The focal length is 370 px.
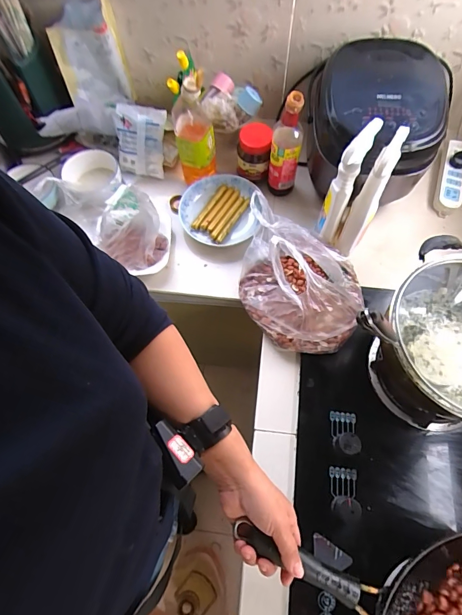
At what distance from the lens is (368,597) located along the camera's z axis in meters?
0.436

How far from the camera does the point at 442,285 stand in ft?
2.142

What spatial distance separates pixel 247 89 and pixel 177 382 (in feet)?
2.318

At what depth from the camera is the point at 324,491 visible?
62.7 cm

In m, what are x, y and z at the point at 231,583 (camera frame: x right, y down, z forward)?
(0.001, 0.860, 1.145)

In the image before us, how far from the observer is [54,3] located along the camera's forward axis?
80.3 cm

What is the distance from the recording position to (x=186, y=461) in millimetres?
388

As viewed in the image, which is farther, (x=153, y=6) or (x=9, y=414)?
(x=153, y=6)

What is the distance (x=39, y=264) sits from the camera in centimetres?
23.6

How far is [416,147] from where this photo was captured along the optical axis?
655 millimetres

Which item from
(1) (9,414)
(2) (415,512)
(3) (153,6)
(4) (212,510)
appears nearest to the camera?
(1) (9,414)

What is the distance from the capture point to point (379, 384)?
27.43 inches

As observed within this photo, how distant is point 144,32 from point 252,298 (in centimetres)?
65.6

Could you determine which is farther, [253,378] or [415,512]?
[253,378]

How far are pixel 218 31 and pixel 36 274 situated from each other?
0.820 meters

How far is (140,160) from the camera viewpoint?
0.856 m

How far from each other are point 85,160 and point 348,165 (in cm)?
61.8

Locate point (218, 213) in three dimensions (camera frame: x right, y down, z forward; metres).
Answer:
(-0.027, -0.212, 0.823)

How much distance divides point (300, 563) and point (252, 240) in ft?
1.753

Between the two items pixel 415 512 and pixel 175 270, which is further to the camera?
pixel 175 270

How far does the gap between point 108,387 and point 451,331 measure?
0.591 meters

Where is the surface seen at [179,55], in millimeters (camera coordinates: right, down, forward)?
(-104, -506, 736)

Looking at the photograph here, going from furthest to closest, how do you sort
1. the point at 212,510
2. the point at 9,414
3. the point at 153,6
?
the point at 212,510
the point at 153,6
the point at 9,414
